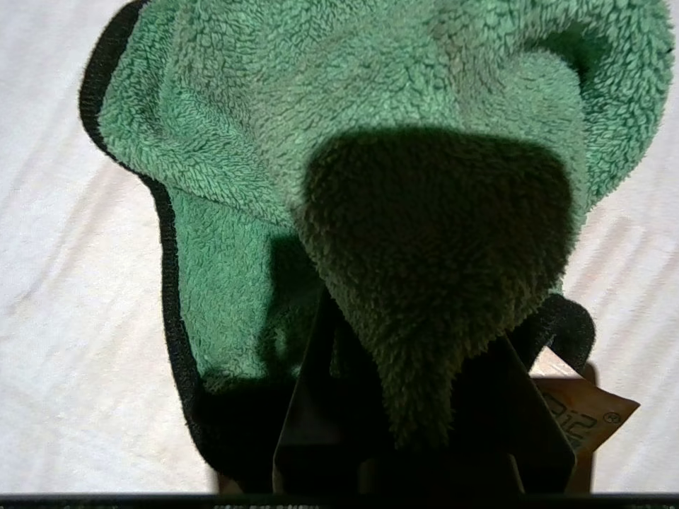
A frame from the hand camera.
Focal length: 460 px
Of the spot at (130, 182) and the spot at (180, 131), the lower depth value goes to the spot at (180, 131).
Of the spot at (655, 399) and the spot at (532, 409), the lower depth value goes to the spot at (532, 409).
The camera is separated from the spot at (125, 204) by 0.155 metres.
The scene depth at the spot at (131, 403) is 0.158 metres.
The camera is separated from the spot at (32, 447) by 0.162 metres.
The real-world distance between the spot at (130, 182) and the spot at (125, 204) is approximately 0.008 metres.
Straight-line distance, the spot at (180, 131) to the spot at (532, 409): 0.110 metres.
